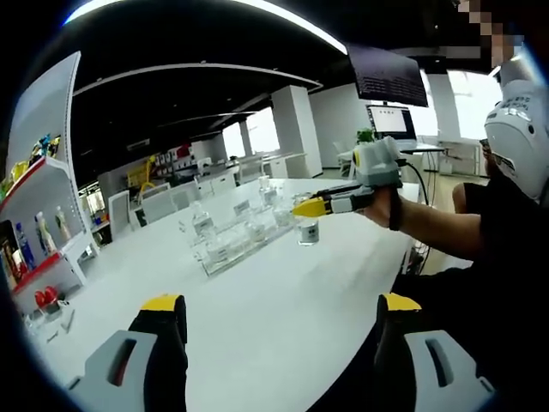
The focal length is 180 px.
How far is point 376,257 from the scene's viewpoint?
330 millimetres

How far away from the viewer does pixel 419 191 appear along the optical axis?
598 millimetres

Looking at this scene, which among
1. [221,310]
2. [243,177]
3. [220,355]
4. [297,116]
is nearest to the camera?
[220,355]

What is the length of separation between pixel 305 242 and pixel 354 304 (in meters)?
0.140

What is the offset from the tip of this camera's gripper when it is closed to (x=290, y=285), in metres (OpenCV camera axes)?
(0.022, 0.091, 0.194)

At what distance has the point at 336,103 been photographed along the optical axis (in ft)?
14.857

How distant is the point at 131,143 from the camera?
424.9 cm

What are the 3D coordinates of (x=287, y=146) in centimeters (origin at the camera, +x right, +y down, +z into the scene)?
(20.6, -170.6, 471.8)

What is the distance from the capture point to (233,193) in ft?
3.945

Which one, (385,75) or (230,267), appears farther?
(385,75)

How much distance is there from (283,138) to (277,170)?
1774mm

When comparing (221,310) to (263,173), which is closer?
(221,310)

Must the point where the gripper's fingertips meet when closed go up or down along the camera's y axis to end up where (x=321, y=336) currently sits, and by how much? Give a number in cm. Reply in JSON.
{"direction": "down", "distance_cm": 12.5}

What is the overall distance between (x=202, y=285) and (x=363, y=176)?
38.7cm

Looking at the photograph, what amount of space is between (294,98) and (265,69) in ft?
4.390

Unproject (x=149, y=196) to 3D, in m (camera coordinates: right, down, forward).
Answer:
(-1.626, -0.164, 1.832)

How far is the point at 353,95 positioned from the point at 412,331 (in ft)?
18.243

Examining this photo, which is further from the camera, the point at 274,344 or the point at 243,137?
the point at 243,137

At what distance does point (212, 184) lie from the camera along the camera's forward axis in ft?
8.358

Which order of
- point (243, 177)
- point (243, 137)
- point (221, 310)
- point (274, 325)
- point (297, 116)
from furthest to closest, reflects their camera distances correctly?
point (243, 137) → point (297, 116) → point (243, 177) → point (221, 310) → point (274, 325)

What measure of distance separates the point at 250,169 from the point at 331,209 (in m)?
2.801

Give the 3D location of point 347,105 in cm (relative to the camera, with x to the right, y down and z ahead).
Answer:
(193.9, -298.4, 432.6)

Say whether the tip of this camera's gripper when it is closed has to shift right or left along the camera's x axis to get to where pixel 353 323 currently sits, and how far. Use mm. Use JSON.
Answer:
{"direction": "right", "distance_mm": 108}

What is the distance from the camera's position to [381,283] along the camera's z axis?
0.857 feet

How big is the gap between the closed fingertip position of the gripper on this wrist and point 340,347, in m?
0.161

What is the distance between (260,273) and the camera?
36.9cm

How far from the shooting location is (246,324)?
0.245 metres
